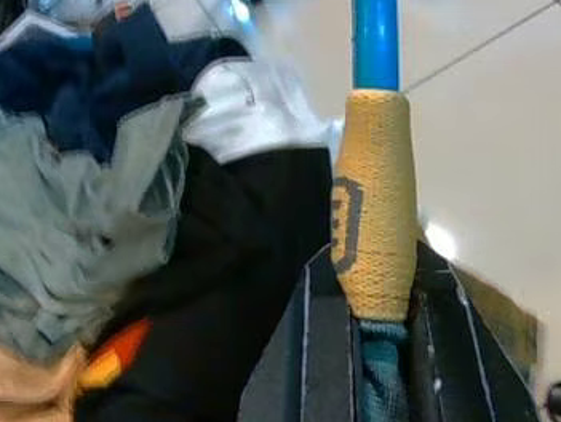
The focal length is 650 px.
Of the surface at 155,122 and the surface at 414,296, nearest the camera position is the surface at 414,296.
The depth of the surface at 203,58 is 38.5cm.
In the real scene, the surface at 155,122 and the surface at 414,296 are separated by 26.4cm, point to point.
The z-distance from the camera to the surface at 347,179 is 8.7cm.
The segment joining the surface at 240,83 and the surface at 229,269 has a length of 12.1cm.
